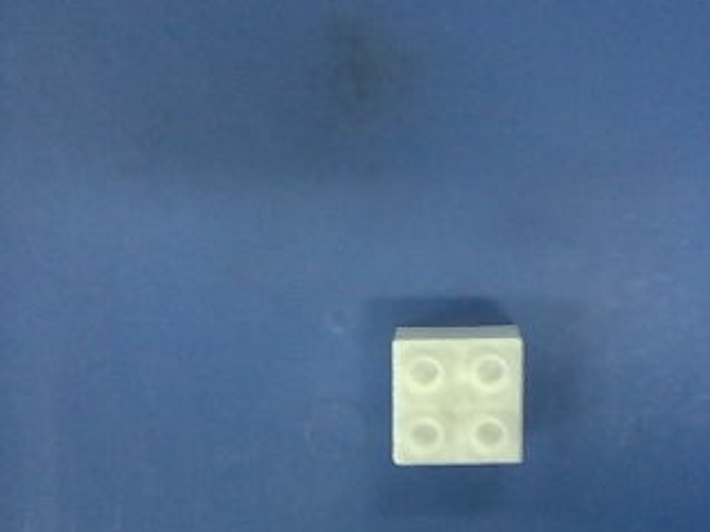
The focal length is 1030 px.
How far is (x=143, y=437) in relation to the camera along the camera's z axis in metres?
0.280

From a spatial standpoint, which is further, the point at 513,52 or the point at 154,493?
the point at 154,493

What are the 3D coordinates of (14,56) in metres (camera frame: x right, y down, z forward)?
(-0.083, -0.051, 0.265)

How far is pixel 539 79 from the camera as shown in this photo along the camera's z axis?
25.6 centimetres

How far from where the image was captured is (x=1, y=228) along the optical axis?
273mm

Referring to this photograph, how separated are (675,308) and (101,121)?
0.507 ft

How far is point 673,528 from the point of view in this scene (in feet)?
0.913

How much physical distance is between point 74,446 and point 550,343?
12.8 centimetres

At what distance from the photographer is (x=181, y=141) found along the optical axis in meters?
0.265

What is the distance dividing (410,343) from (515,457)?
1.59 inches

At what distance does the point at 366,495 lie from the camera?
0.912 feet

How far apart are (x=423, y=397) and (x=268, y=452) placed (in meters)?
0.049

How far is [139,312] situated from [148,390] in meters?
0.021

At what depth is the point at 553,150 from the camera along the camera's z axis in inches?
10.18

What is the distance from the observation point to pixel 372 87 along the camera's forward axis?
0.258m

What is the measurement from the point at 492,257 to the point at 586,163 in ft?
0.111

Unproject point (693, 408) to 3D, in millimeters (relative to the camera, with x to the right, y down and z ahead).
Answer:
(91, 39, 271)

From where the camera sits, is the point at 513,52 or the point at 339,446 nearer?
the point at 513,52

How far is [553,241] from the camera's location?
263 millimetres

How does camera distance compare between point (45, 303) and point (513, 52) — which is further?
point (45, 303)

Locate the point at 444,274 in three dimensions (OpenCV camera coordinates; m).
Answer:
(0.023, 0.002, 0.265)
